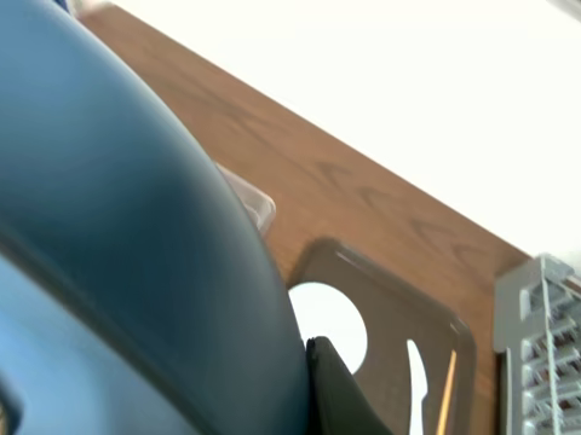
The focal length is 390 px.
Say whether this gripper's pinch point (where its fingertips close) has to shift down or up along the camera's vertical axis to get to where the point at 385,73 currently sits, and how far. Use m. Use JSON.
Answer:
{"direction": "up", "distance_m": 0.276}

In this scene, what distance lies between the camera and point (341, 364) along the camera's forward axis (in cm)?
7.7

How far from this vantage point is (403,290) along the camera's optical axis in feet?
1.999

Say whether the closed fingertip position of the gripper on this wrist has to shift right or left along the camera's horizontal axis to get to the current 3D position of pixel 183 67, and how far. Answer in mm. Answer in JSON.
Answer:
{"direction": "left", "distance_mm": 200}

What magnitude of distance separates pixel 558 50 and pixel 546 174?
0.698ft

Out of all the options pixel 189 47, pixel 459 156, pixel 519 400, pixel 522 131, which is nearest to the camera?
pixel 519 400

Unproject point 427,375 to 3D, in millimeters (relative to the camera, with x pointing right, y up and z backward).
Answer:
(190, -218, -537)

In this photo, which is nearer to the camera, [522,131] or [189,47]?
[522,131]

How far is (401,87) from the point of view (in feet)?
2.164

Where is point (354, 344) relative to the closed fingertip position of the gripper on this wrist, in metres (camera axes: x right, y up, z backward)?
(0.078, -0.124, -0.388)

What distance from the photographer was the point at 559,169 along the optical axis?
0.647m

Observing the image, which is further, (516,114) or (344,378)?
(516,114)

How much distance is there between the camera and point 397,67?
638mm

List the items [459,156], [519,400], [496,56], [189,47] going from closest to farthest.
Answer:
[519,400]
[496,56]
[459,156]
[189,47]

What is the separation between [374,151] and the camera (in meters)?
0.765

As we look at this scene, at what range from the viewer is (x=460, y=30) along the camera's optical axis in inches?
22.41

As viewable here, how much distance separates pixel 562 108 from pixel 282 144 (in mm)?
445

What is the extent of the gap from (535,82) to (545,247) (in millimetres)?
345

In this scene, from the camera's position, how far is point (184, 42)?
0.766 metres

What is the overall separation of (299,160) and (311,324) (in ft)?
1.012

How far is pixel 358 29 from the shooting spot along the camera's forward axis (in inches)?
24.53

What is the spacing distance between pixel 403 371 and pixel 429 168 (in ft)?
1.270

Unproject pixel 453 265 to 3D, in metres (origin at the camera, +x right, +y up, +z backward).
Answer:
(0.287, -0.084, -0.687)

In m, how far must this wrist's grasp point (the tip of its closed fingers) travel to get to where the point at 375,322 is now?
0.492

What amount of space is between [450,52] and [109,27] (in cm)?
60.1

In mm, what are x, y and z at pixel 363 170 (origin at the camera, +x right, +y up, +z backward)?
(139, 88, -746)

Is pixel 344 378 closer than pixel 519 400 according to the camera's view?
Yes
